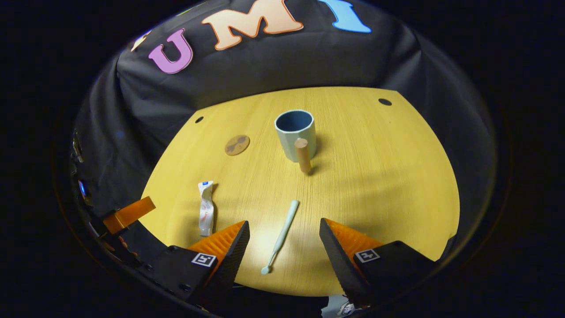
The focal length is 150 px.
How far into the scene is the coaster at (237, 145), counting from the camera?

16.1 inches

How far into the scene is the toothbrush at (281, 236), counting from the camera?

8.8 inches

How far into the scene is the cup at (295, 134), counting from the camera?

9.7 inches

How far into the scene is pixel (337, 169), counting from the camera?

11.4 inches

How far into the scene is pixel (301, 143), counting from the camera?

8.8 inches

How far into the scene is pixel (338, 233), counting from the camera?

4.3 inches

